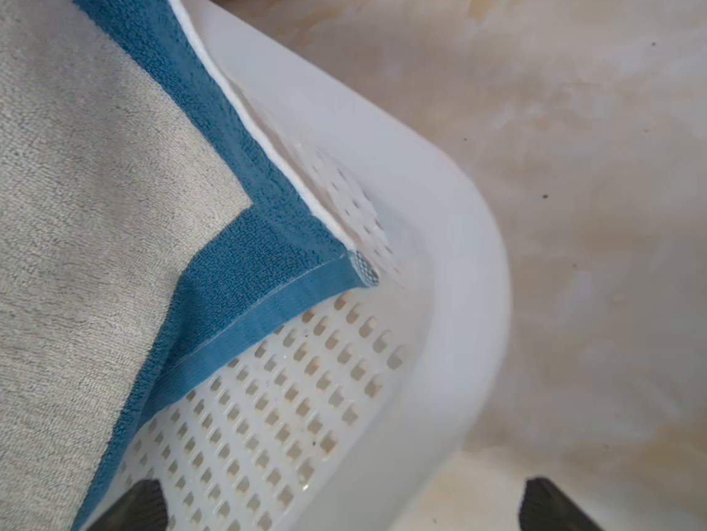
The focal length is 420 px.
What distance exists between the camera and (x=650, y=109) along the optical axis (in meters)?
0.16

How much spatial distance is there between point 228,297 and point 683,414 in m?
0.18

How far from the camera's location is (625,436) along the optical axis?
14.2 cm

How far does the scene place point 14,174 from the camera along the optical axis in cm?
14.0

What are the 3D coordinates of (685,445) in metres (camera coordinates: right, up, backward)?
(0.106, -0.054, -0.135)

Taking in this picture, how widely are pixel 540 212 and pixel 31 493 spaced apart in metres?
0.23

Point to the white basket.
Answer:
[436,303]

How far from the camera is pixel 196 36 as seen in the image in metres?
0.12

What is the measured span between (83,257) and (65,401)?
5.7 cm

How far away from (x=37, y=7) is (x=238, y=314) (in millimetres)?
125

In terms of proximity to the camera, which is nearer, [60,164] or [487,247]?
[487,247]

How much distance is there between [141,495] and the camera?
8.5cm

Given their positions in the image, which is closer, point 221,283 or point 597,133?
point 597,133

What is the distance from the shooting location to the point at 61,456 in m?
0.17

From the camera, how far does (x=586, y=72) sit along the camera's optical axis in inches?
6.97

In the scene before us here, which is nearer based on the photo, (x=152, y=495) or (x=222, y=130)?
(x=152, y=495)

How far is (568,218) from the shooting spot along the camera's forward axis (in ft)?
0.54

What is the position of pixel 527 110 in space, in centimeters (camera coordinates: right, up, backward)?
(7.5, 6.2, -18.3)
